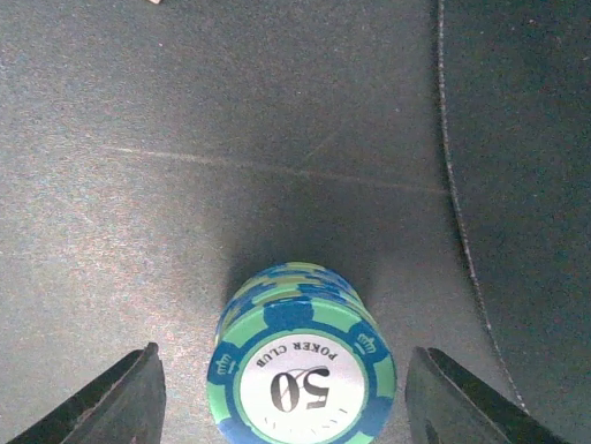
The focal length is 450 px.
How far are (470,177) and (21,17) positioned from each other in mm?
120

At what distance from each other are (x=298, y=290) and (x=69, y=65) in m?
0.08

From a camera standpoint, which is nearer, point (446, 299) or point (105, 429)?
point (105, 429)

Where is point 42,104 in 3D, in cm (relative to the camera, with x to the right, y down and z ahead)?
(-6.5, -3.0, 11.1)

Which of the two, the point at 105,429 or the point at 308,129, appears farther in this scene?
the point at 308,129

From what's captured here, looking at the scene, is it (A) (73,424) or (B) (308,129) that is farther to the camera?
(B) (308,129)

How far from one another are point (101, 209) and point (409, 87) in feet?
0.28

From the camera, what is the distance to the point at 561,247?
0.408ft

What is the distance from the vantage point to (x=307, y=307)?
8.7 centimetres

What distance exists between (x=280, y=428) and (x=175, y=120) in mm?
76

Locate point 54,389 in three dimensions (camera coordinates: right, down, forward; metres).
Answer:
(-0.071, 0.049, 0.130)

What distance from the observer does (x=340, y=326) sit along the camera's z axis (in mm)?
87

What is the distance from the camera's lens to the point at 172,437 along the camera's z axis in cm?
13.5

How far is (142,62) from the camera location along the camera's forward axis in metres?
0.11

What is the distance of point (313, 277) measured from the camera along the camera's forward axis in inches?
4.29

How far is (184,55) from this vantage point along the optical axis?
0.11m

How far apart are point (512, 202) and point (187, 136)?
0.284 ft

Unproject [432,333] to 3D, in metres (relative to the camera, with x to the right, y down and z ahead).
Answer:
(0.039, 0.032, 0.130)

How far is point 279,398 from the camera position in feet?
0.29

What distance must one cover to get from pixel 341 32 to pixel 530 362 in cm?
10.5

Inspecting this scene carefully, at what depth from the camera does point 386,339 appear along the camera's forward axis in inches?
5.12
